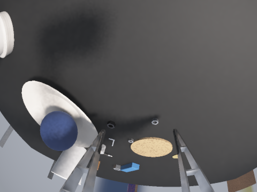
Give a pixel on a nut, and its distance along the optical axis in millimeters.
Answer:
(155,121), 182 millimeters

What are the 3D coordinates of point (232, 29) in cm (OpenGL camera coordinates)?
(10.5, 7.0, -7.7)

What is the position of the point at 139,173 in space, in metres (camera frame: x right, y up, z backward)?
(0.035, -0.314, -0.411)

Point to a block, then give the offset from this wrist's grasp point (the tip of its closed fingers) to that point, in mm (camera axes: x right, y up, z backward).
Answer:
(129, 167), offset (-13, -168, -171)

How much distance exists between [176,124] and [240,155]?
0.34 m

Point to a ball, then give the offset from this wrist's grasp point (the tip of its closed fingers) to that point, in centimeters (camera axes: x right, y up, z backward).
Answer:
(58, 130), offset (-11.9, -0.8, -1.3)

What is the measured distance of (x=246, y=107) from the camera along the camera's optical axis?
5.10 inches

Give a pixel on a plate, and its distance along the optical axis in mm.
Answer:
(52, 102), 199 mm

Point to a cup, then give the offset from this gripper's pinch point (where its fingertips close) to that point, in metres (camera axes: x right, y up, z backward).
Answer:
[68, 161], offset (-0.173, -0.126, -0.112)

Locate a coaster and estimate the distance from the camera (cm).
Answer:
(151, 146), 23.1 cm

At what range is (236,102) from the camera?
0.424 feet

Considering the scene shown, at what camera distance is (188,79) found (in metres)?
0.13

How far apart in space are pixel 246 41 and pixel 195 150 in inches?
9.77

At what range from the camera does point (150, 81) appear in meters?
0.14

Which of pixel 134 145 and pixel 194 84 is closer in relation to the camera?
pixel 194 84

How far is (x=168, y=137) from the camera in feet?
0.68

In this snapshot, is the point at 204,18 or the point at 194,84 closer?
the point at 204,18

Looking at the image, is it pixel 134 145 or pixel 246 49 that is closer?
pixel 246 49

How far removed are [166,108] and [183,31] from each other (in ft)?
0.34

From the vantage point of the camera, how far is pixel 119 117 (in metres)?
0.19

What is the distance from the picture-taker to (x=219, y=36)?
3.42 inches

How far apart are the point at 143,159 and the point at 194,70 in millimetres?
268

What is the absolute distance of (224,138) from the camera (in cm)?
19.0
